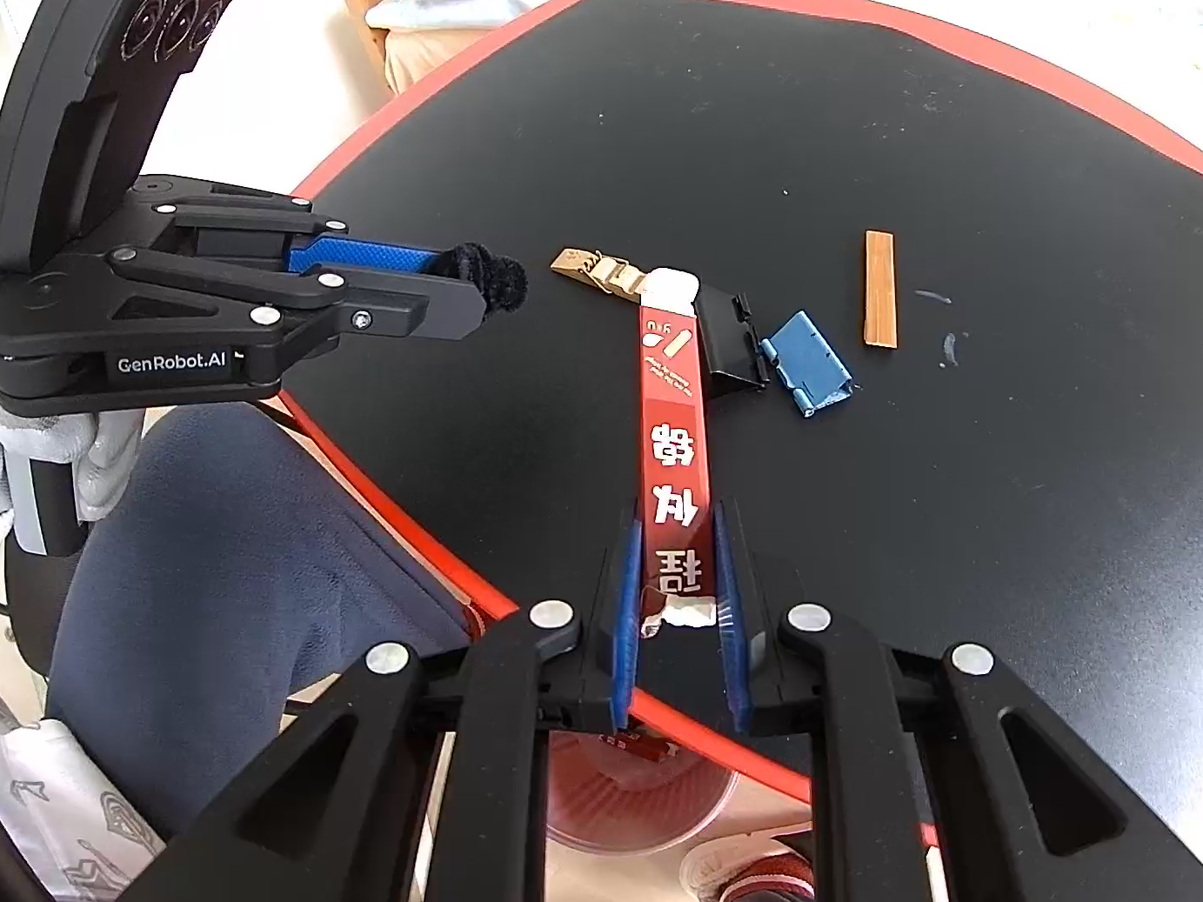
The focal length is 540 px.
A point further along the ray from the blue clip at pixel (797, 350) past the tan clip at pixel (613, 276) lies on which side of the tan clip at pixel (613, 276), left or right? Answer: left
To put the blue clip at pixel (797, 350) dead centre, is aiming the camera a bit more to the right the correct fix? Answer: yes
